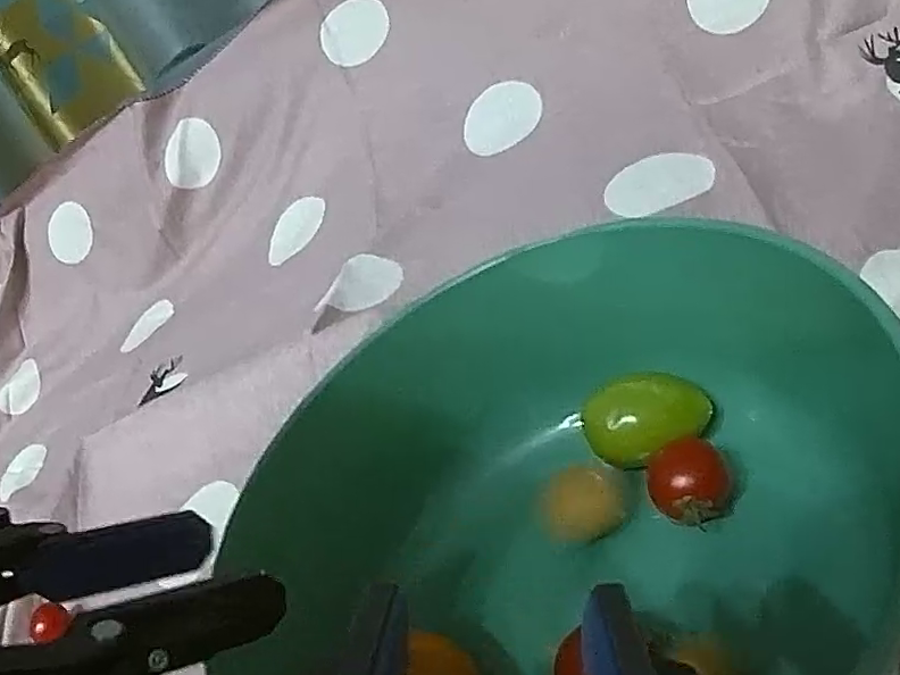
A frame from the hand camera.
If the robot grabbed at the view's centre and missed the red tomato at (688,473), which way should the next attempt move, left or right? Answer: right
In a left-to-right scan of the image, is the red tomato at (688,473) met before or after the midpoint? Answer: after
